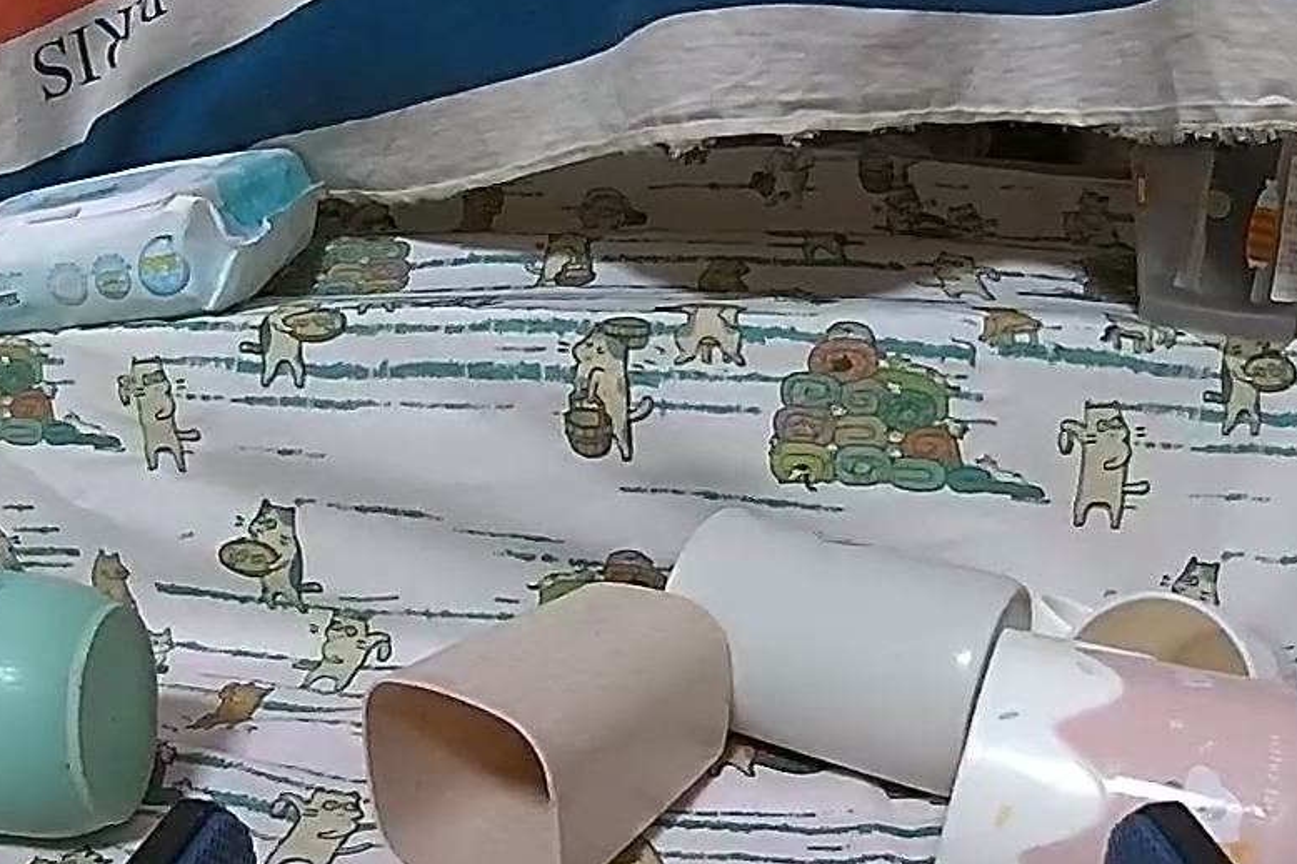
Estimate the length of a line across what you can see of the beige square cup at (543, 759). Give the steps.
Real size ≈ 12.3 cm
Opposite edges: (383, 838), (729, 669)
Size in pixels = √((729 - 383)² + (838 - 669)²) = 385 px
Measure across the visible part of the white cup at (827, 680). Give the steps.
Real size ≈ 7.2 cm
Opposite edges: (809, 755), (861, 548)
Size in pixels = √((861 - 809)² + (755 - 548)²) = 213 px
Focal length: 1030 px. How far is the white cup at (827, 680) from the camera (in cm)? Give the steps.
Depth = focal length × real size / size in pixels = 1030 × 7.2 / 213 = 34.8 cm
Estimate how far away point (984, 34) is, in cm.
37.0
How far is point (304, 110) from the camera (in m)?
0.440
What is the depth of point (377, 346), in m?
0.394
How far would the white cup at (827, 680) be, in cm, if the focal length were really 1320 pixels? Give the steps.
Depth = focal length × real size / size in pixels = 1320 × 7.2 / 213 = 44.6 cm
